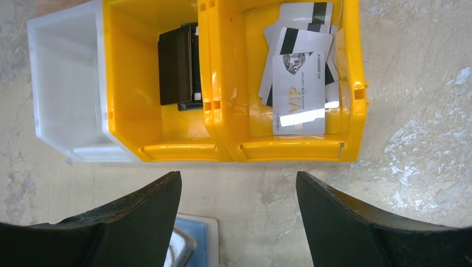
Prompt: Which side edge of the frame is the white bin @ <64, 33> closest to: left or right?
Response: Left.

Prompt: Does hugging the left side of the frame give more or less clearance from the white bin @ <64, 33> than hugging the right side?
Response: Less.

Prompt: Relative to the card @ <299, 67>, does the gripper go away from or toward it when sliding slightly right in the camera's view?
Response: Toward.

